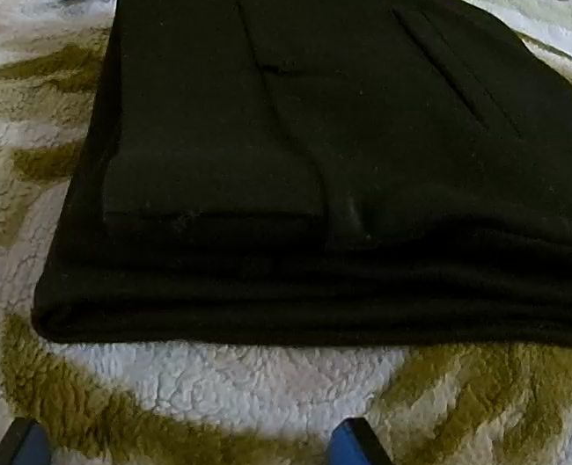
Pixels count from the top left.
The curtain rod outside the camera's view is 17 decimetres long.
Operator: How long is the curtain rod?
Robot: 17 decimetres
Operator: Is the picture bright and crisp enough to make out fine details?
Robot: Not entirely, as the image is rather dim and soft, and much of the detail in the dark fabric is lost.
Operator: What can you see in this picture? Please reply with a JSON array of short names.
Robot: ["folded dark garment", "fluffy patterned blanket", "two gripper fingertips"]
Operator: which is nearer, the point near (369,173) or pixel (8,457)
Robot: Pixel (8,457).
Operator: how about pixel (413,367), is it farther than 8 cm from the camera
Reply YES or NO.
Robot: YES.
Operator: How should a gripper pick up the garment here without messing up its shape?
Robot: Slide one finger under the whole folded stack, close gently on all the layers, and lift slowly while keeping it level.
